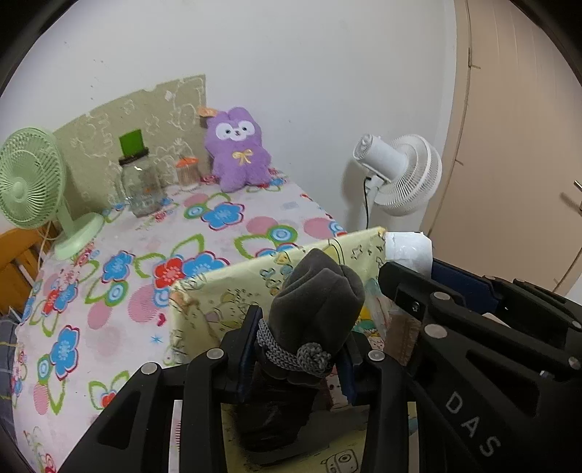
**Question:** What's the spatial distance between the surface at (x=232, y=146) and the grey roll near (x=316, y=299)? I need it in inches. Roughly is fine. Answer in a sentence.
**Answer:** The grey roll near (x=316, y=299) lies at a distance from the surface at (x=232, y=146) of about 18 inches.

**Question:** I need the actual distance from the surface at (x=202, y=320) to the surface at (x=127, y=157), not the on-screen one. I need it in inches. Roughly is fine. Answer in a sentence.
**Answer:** The surface at (x=127, y=157) lies at a distance from the surface at (x=202, y=320) of about 15 inches.

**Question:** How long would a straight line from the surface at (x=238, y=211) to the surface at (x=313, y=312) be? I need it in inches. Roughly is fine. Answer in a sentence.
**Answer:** The surface at (x=313, y=312) lies at a distance from the surface at (x=238, y=211) of about 14 inches.

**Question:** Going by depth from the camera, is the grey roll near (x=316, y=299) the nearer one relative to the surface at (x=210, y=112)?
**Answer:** Yep.

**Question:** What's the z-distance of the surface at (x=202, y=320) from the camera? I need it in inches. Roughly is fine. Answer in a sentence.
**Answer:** The scene depth at the surface at (x=202, y=320) is 7 inches.

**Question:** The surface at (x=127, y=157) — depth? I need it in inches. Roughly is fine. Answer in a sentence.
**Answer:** The camera is separated from the surface at (x=127, y=157) by 13 inches.

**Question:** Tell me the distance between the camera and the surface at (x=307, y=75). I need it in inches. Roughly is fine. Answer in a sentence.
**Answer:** The depth of the surface at (x=307, y=75) is 19 inches.

